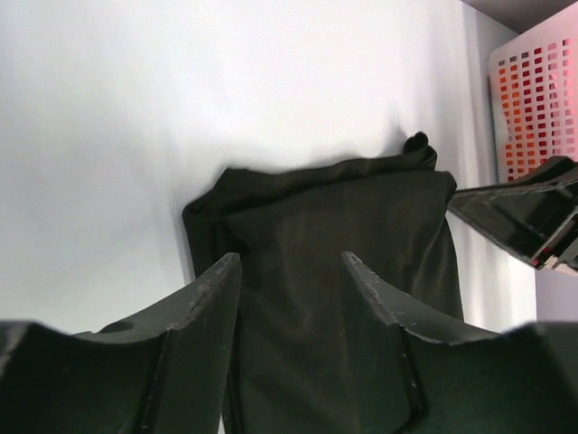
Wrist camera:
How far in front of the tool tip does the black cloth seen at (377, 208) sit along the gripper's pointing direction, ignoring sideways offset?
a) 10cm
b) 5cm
a)
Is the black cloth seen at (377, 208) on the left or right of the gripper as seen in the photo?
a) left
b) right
b)
